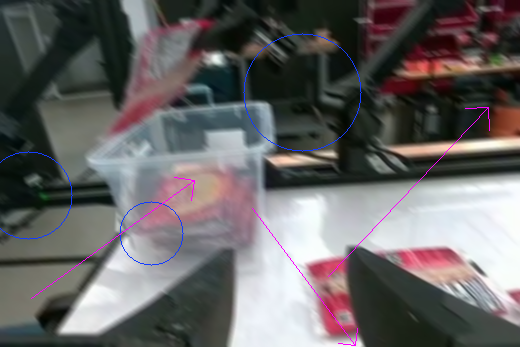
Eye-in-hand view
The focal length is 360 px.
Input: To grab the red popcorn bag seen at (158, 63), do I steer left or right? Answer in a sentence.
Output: The answer is left.
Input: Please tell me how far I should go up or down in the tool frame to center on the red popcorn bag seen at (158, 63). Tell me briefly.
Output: Target offset 0.059 meters up.
